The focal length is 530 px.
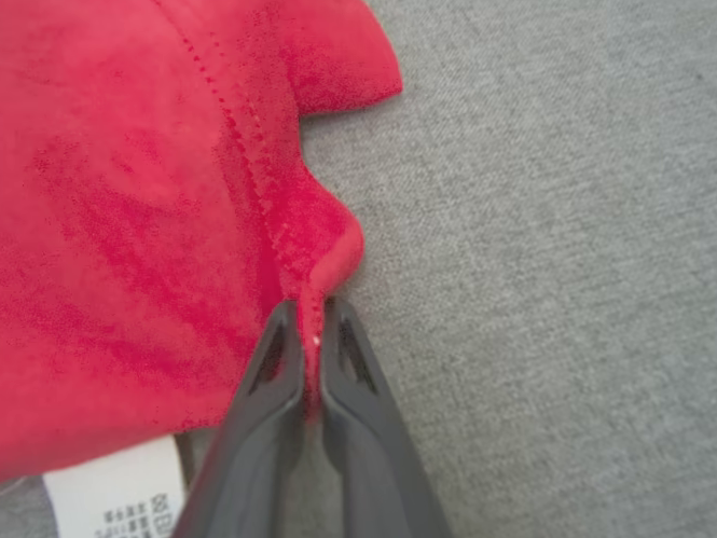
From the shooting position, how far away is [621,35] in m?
0.130

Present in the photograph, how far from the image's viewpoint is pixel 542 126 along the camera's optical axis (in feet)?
0.384

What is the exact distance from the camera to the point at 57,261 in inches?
3.97

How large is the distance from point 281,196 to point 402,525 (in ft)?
0.239

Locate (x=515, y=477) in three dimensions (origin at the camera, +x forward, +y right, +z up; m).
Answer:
(0.083, 0.025, -0.033)

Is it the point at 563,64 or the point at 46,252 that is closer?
the point at 46,252

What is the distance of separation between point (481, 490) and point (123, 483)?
6.3 cm

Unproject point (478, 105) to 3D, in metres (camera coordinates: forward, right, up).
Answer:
(0.122, 0.027, 0.037)

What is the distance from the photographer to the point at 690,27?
129 millimetres

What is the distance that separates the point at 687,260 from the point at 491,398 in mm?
45

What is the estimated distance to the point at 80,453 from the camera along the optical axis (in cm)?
9.3

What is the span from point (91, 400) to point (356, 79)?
0.294 ft

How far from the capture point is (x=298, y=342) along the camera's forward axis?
0.301 feet

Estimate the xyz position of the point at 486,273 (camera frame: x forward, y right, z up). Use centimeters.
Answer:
(10.1, 2.4, -0.1)

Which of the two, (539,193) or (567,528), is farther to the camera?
(539,193)

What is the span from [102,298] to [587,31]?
12.5cm

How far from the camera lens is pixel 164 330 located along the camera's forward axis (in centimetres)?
9.9

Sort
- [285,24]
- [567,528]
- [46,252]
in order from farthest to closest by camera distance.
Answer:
1. [285,24]
2. [46,252]
3. [567,528]

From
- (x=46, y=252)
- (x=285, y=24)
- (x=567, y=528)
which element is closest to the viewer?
(x=567, y=528)

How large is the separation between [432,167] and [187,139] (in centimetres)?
5.1

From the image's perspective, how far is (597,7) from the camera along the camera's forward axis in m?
0.136

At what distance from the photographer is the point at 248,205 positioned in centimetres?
10.9
